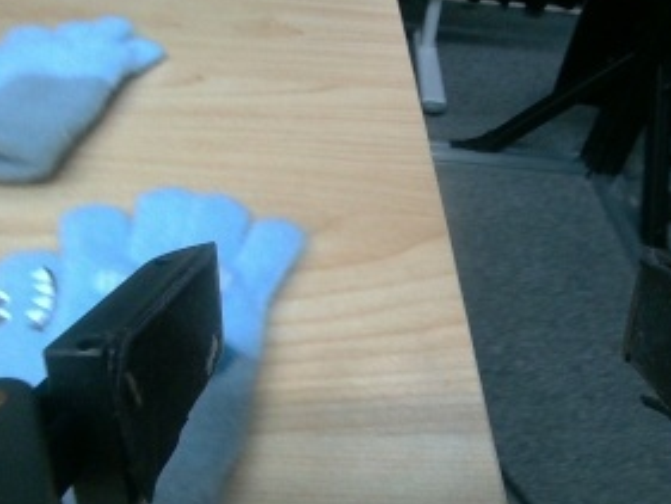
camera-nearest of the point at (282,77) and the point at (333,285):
the point at (333,285)
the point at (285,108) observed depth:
24.3 cm
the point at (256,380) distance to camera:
14.3 cm
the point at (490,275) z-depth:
98.9 cm
